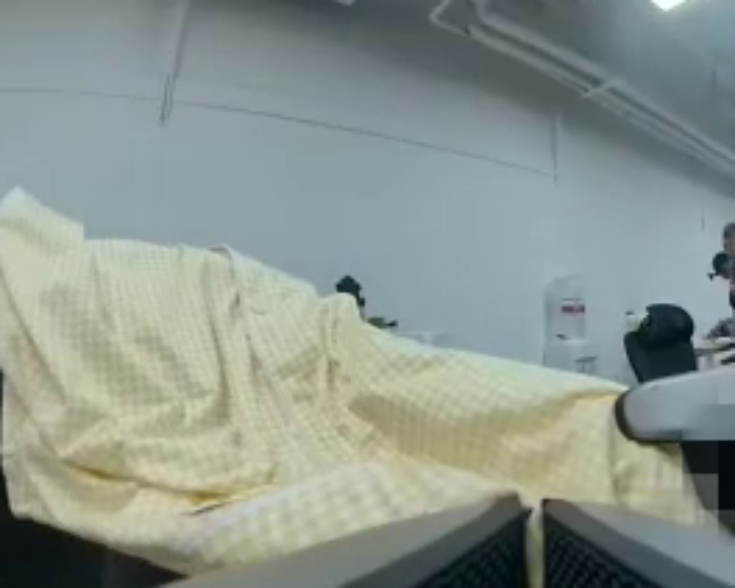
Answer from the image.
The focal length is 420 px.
depth from camera for the surface at (457, 241)
Answer in a sentence. -> The surface at (457, 241) lies at roughly 273 centimeters from the camera.
Does the surface at (689, 59) fall at a range of less than 160 centimeters from the camera? Answer yes or no. -> no
Tell me which of the surface at (658, 163) and the surface at (572, 6) sits nearer to the lens. Answer in a sentence. -> Out of the surface at (658, 163) and the surface at (572, 6), closest to the camera is the surface at (572, 6).
The surface at (730, 188) is how far from the camera? Answer in a sentence. -> The surface at (730, 188) has a depth from the camera of 409 centimeters.
i need the depth for the surface at (669, 285)
Tell me briefly. -> The surface at (669, 285) is at a depth of 347 centimeters.
The surface at (469, 316) — depth? Answer in a sentence. -> From where the picture was taken, the surface at (469, 316) is about 273 centimeters away.
